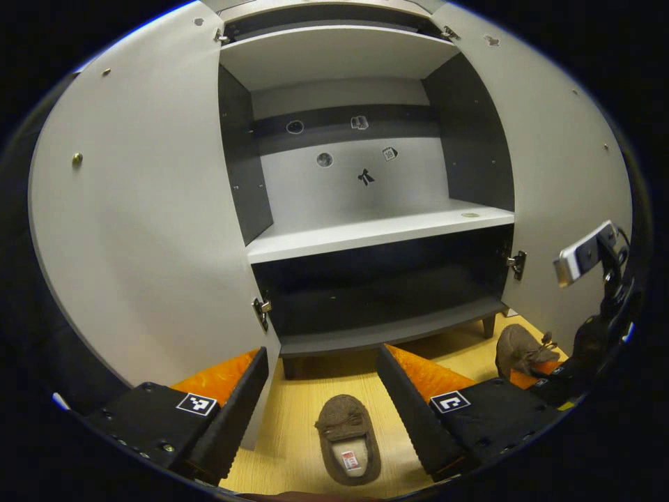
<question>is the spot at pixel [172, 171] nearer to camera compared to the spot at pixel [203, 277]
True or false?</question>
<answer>True</answer>
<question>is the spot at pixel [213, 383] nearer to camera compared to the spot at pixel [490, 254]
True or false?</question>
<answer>True</answer>
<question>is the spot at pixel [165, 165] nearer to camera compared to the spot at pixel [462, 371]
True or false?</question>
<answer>True</answer>
